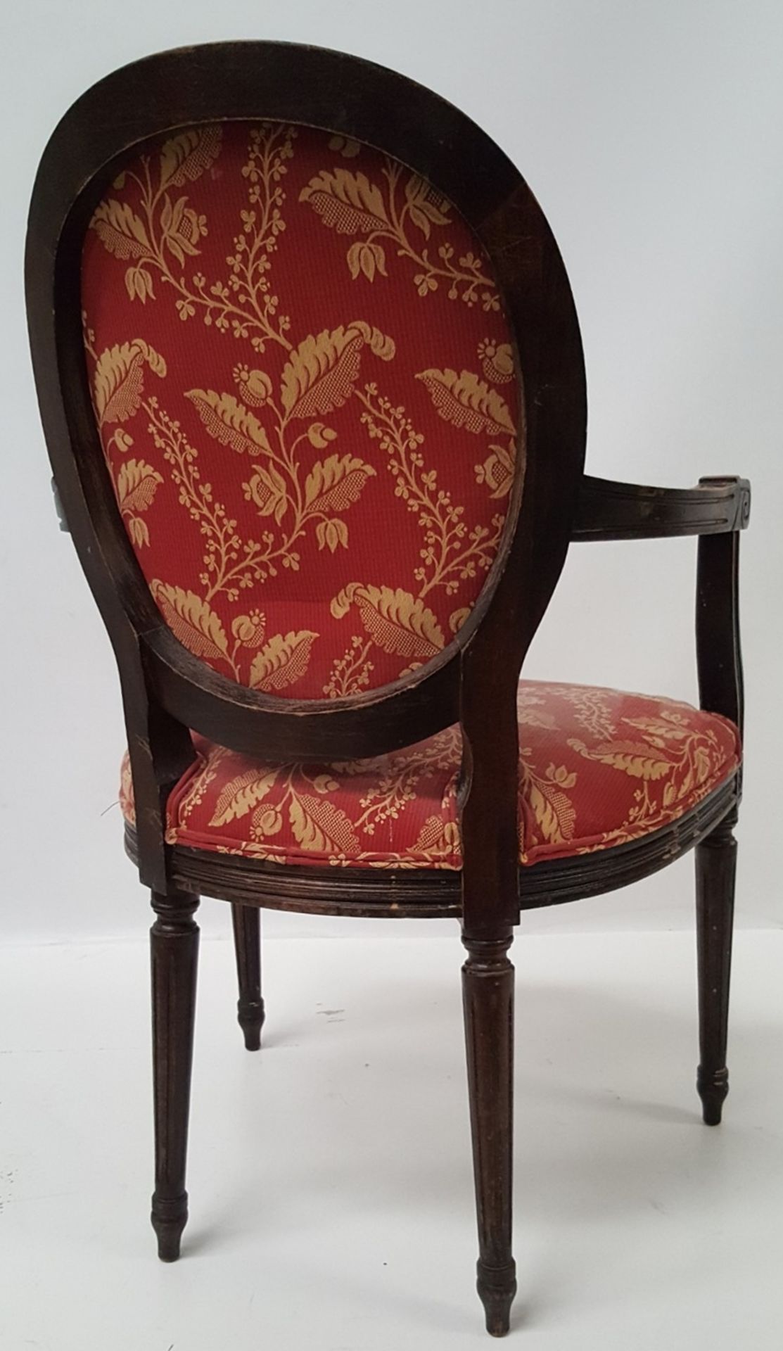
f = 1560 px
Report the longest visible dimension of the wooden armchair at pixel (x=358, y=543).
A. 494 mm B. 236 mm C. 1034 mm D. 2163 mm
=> C
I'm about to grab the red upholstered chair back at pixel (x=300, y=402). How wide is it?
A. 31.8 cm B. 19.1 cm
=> A
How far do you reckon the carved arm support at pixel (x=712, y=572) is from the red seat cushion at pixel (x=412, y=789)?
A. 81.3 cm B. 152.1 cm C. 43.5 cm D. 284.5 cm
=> C
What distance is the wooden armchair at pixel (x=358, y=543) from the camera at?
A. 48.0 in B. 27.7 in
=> A
